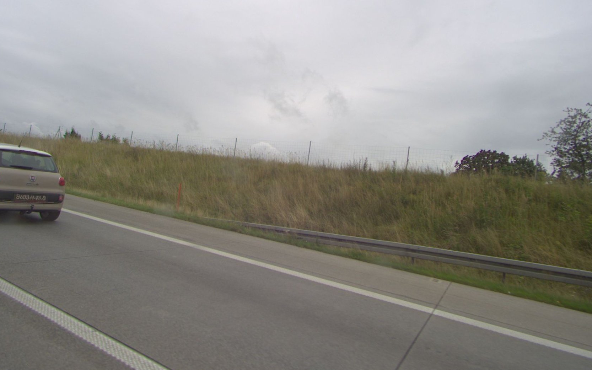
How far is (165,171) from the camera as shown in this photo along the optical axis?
21549mm

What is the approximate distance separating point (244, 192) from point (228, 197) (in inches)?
32.9

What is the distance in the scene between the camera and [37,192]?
20.7 ft

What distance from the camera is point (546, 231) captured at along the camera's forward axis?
39.2 feet

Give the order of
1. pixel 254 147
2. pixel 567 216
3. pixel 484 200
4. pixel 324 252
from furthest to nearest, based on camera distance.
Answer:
pixel 254 147 > pixel 484 200 > pixel 567 216 > pixel 324 252

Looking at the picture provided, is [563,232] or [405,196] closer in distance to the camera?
[563,232]

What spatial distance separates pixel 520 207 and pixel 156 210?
1322 cm

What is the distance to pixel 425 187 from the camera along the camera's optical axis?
14.6 m

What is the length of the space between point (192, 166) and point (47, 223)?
45.2 feet

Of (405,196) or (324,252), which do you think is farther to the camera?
(405,196)

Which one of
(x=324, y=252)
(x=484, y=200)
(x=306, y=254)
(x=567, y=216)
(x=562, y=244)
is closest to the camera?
(x=306, y=254)

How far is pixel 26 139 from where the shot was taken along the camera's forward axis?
109ft

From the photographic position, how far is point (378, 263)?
28.6ft

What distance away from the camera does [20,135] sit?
34.7 meters

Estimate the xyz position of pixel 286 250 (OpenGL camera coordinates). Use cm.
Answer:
(-24, -159, -887)

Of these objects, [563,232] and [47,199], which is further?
[563,232]

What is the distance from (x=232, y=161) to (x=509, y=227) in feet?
46.9

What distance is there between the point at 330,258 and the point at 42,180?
628cm

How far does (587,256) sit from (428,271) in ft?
18.3

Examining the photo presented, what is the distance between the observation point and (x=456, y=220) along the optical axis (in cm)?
1296

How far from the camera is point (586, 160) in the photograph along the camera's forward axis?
33.6m

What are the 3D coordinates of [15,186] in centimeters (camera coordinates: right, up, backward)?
(-510, -3, -619)

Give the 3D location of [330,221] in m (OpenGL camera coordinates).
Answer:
(1.36, -1.41, -13.99)
